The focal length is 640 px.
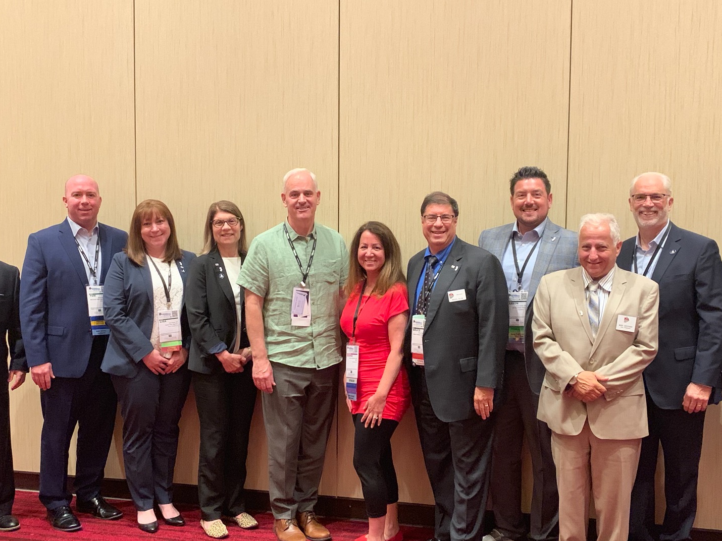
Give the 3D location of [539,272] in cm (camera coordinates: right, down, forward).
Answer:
(88, 1, 312)

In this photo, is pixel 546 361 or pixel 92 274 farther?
pixel 92 274

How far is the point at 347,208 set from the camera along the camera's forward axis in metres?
3.79

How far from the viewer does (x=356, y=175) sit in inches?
149

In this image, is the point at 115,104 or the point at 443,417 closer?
the point at 443,417

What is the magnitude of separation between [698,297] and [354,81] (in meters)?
2.20

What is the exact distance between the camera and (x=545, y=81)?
3.54m

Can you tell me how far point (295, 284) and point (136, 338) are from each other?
936mm

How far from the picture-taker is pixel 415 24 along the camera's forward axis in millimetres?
3690

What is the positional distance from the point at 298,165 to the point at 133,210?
1.17 m

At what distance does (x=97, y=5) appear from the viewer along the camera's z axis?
412cm

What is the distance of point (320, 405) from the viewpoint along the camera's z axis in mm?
3475

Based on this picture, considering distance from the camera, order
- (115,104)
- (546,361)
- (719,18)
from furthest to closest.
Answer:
(115,104)
(719,18)
(546,361)

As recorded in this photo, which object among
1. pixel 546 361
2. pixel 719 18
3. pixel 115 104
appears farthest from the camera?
pixel 115 104

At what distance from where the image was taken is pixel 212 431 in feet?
11.8

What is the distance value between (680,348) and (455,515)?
1.31 m

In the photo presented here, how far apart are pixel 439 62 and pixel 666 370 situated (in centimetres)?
206

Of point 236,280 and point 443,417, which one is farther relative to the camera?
point 236,280

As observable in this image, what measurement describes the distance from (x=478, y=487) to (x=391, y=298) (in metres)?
1.00

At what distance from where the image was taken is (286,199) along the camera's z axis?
11.0 ft

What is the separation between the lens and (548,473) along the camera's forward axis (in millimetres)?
3153

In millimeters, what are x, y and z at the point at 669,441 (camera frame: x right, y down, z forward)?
(1453, 809, 2961)

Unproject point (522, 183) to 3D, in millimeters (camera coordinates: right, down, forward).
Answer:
(802, -432, 3144)
